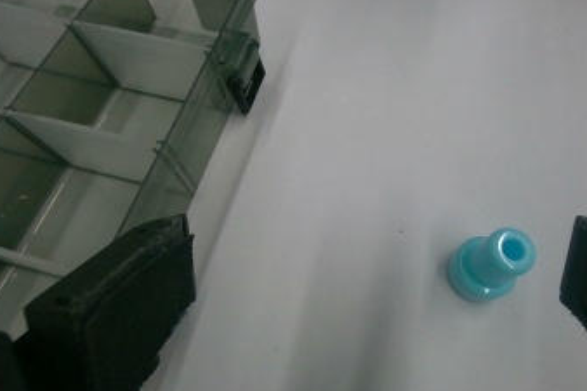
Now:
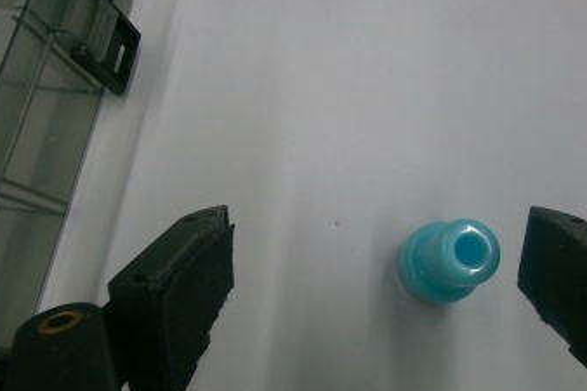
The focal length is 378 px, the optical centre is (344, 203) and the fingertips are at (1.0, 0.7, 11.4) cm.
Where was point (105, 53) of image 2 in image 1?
[246, 82]
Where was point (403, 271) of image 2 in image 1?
[453, 273]
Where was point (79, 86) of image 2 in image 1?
[219, 105]
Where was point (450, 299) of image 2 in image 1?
[492, 297]
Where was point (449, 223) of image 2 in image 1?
[497, 229]
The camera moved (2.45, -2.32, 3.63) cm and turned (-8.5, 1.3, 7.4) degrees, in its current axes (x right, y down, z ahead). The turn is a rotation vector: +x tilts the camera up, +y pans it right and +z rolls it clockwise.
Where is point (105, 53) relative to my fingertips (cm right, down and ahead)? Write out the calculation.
In image 1: (246, 82)
Lens distortion: small
Corrected for the turn = (246, 82) rotated by (8.5, -1.3, -7.4) degrees = (211, 31)
Parallax in x = 211 - 105 = 106 px
Pixels from centre = 211 - 344 = -133 px
Depth = (focal length * move right - pixels from centre * move ahead) / parallax = (378 * 2.45 - (-133) * 3.63) / 106 = (926.1 - (-482.79)) / 106 = 1408.89 / 106 = 13.3 cm
Right of the camera ≈ -8.5 cm
Down from the camera ≈ -5.4 cm
Offset = (right, down, depth) - fingertips = (-8.5, -5.4, 13.3) - (1.0, 0.7, 11.4) = (-9.5, -6.1, 1.9) cm
Between the fingers? no
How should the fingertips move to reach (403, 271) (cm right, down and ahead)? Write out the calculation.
In image 1: (453, 273)
Lens distortion: small
Corrected for the turn = (453, 273) rotated by (8.5, -1.3, -7.4) degrees = (447, 202)
Parallax in y = 202 - 271 = -69 px
Pixels from centre = 202 - 203 = -1 px
Depth = (focal length * move down - pixels from centre * move ahead) / parallax = (378 * (-2.32) - (-1) * 3.63) / (-69) = (-876.96 - (-3.63)) / (-69) = -873.33 / (-69) = 12.7 cm
Right of the camera = (x - centre x) * depth / focal length = (403 - 344) * 12.7 / 378 = 2.0 cm
Down from the camera = (y - centre y) * depth / focal length = (271 - 203) * 12.7 / 378 = 2.3 cm
Offset = (right, down, depth) - fingertips = (2.0, 2.3, 12.7) - (1.0, 0.7, 11.4) = (1.0, 1.6, 1.3) cm
Between the fingers? no
